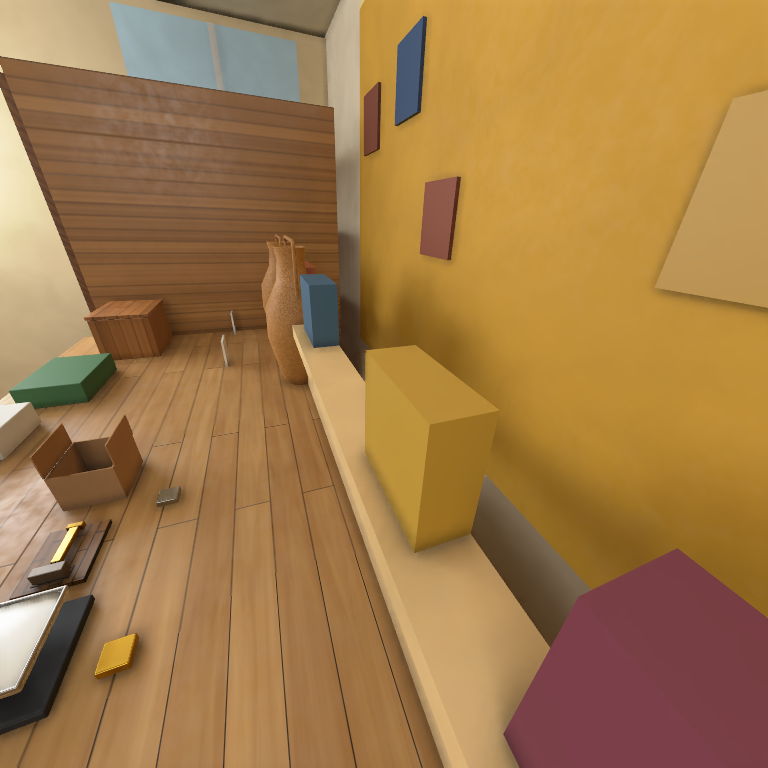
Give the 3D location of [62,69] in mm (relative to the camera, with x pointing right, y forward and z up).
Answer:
(-1454, 1424, 1422)

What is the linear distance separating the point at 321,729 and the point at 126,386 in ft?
4.998

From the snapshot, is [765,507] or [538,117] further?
[538,117]

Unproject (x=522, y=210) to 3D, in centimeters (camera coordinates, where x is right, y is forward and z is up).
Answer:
(35.2, 80.0, 44.1)

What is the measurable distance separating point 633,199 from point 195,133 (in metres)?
2.074

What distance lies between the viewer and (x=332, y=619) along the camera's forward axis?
62.7 cm

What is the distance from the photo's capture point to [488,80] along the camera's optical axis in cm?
84.6

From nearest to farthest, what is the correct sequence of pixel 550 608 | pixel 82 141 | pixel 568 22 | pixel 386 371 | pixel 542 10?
1. pixel 386 371
2. pixel 568 22
3. pixel 542 10
4. pixel 550 608
5. pixel 82 141

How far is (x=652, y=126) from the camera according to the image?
527 millimetres

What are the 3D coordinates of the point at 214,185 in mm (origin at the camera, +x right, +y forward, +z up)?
(-964, 1790, 1129)

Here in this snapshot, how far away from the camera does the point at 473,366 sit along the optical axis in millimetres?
1083

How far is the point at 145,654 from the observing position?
567mm

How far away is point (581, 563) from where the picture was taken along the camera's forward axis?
2.556ft

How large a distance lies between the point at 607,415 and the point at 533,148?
25.22 inches

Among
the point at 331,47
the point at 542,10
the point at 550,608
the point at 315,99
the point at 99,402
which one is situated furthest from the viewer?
the point at 315,99

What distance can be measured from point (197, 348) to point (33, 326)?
173.1cm

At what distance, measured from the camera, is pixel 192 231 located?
1.847 metres

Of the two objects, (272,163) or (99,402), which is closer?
(99,402)

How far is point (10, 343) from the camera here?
2440 mm

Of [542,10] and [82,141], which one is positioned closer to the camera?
[542,10]

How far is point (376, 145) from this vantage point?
1.555 meters

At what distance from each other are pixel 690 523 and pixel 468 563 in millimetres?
449

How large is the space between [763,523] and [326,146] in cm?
235.5
